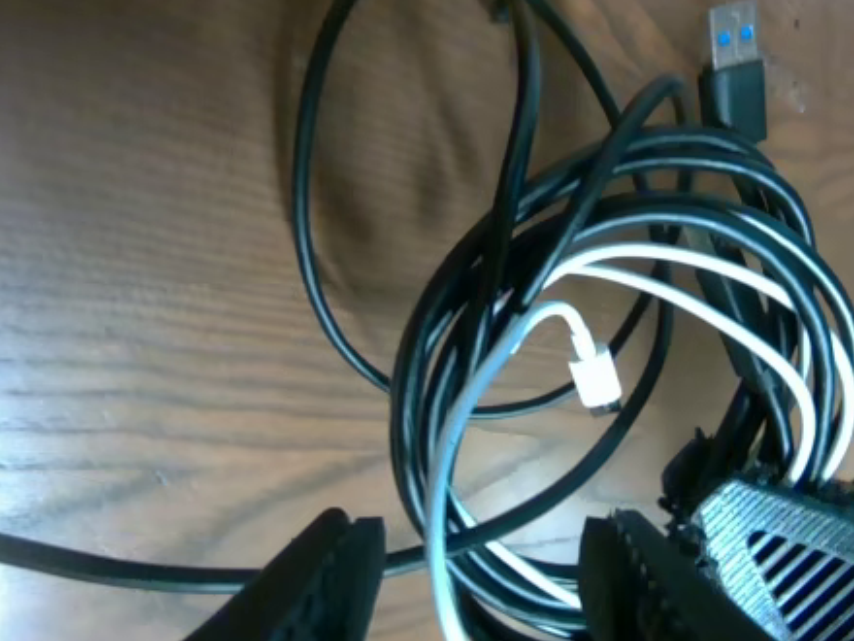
[request] If paint floods the photo upward from the bottom, does the blue-tipped USB plug @ (740, 61) stay clear of it longer than the white plug @ (594, 377)?
[reply] yes
[request] Would choosing the white plug @ (594, 377) be an error if the request was for whichever of the white plug @ (594, 377) and the blue-tipped USB plug @ (740, 61) is further right in the image?
[reply] yes
[request] Is it untrue that the white plug @ (594, 377) is not left of the blue-tipped USB plug @ (740, 61)?
[reply] yes
[request] Going from the top of the image toward the bottom, which do you get to later: the blue-tipped USB plug @ (740, 61) or the white plug @ (594, 377)?
[reply] the white plug
[request] If depth keying removed only the more distant of the blue-tipped USB plug @ (740, 61) and the white plug @ (594, 377), would the white plug @ (594, 377) stay in the picture?
[reply] yes
